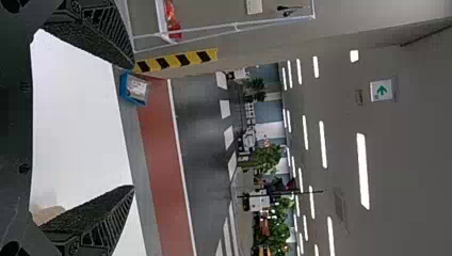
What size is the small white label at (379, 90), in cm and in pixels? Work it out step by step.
Actual size ≈ 22.1 cm
Edge pixels: (371, 91), (391, 89)
Apparent size = √((391 - 371)² + (91 - 89)²) = 20 px
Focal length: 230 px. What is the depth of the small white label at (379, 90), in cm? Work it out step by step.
Depth = focal length × actual size / apparent size = 230 × 22.1 / 20 = 254.2 cm
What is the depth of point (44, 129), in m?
0.335
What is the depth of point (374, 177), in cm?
349.2
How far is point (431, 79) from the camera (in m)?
2.143
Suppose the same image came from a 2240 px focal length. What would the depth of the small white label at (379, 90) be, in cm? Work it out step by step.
Depth = focal length × actual size / apparent size = 2240 × 22.1 / 20 = 2475.2 cm
